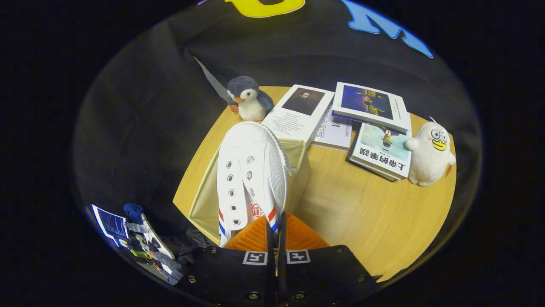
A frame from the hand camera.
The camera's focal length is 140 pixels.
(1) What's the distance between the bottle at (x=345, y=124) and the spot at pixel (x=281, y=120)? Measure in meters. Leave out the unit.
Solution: no bottle visible
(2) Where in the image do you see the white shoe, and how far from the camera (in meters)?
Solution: (x=249, y=170), 0.127 m
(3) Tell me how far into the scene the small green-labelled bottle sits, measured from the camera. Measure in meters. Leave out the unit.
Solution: not visible
